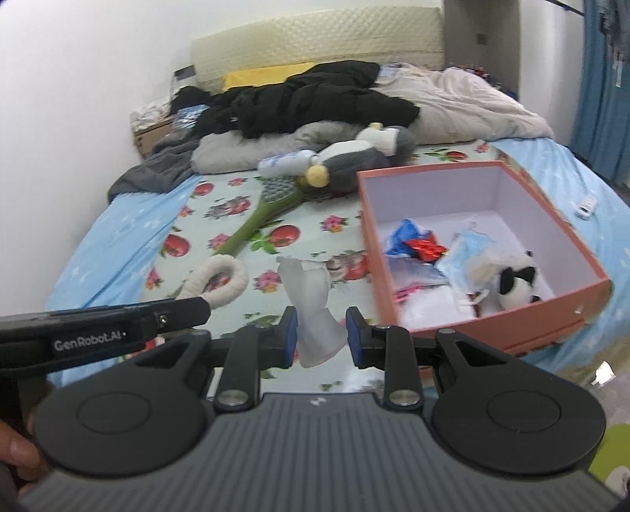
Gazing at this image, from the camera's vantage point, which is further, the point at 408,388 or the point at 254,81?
the point at 254,81

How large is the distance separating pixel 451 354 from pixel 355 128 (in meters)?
0.816

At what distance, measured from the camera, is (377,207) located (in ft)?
1.827

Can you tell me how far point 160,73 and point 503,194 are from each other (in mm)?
2443

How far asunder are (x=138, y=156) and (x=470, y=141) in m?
2.079

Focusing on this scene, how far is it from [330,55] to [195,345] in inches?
84.84

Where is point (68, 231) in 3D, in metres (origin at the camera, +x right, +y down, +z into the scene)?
(-1.332, -0.081, 1.125)

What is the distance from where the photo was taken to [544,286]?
1.255 ft

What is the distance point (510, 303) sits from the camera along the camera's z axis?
34.1cm

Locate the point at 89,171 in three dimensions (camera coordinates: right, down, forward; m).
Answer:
(-1.351, -0.443, 1.282)

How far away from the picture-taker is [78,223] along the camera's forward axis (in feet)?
3.970

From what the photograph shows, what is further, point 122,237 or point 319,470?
point 122,237

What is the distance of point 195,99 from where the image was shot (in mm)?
1736

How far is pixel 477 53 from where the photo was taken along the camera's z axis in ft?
5.448

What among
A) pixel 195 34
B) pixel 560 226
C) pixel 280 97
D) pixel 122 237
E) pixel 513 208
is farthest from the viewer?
pixel 195 34

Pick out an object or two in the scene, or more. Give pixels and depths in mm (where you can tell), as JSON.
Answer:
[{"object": "panda toy", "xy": [516, 282], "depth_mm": 342}, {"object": "quilt", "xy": [473, 106], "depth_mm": 883}, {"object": "blue mask", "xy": [467, 246], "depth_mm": 464}, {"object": "orange box", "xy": [492, 315]}]

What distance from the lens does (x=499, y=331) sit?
0.262 metres

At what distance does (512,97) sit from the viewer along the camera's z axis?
1.518 m
